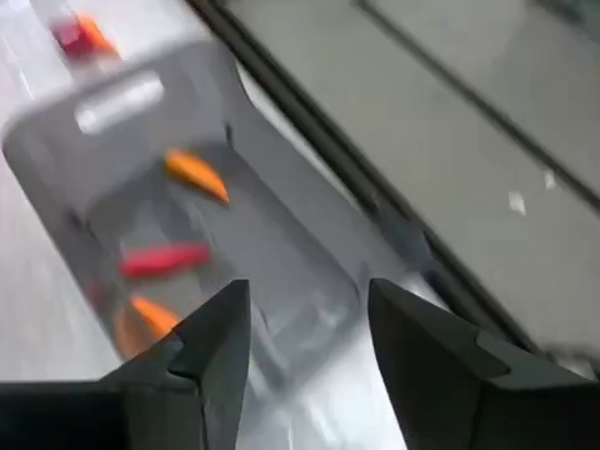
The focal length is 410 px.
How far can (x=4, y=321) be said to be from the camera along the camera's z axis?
0.747 feet

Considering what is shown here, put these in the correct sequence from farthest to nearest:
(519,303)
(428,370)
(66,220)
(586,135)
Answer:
1. (586,135)
2. (519,303)
3. (66,220)
4. (428,370)

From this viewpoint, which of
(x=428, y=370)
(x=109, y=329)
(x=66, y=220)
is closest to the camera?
(x=428, y=370)

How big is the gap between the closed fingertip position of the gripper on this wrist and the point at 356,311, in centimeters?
14.9

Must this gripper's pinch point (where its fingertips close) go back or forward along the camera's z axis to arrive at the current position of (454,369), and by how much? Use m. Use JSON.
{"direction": "back", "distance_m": 0.042}

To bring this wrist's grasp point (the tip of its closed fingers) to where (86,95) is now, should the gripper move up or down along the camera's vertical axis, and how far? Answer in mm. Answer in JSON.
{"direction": "up", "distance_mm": 93}

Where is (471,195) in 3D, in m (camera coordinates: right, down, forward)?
(0.502, -0.086, 1.226)

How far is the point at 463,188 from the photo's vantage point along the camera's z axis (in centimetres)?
124.1

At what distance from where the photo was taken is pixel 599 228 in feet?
3.974

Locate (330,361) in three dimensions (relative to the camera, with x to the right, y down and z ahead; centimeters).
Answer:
(1.7, 8.0, 23.8)

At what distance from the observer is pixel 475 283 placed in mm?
260

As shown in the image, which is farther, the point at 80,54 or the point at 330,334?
the point at 80,54

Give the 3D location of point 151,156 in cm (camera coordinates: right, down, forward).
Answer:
(-10.7, -4.9, 28.4)

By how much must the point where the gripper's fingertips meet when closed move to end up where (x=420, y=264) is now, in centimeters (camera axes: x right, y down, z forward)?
(5.2, -0.1, 7.9)

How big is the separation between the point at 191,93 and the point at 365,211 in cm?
14.2

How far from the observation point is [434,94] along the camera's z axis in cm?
142.7

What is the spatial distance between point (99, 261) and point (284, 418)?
149mm

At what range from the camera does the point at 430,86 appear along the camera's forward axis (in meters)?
1.444

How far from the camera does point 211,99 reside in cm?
27.7

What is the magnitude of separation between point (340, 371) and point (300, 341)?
0.028m

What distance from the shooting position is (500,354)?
2.75 inches

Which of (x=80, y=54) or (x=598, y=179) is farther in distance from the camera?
(x=598, y=179)

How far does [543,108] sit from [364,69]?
611mm

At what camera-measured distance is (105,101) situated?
9.08 inches

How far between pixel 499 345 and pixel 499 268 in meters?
1.163

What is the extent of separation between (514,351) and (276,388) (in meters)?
0.177

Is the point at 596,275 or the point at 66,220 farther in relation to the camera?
the point at 596,275
